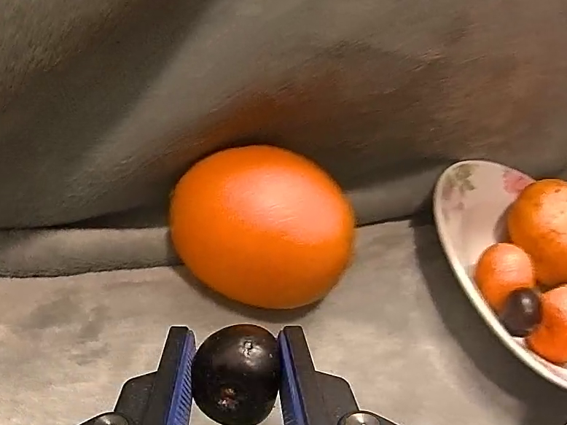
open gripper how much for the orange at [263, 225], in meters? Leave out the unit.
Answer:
0.07
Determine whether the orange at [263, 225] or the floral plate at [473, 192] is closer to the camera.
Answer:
orange
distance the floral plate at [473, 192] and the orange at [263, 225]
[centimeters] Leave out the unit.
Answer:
18
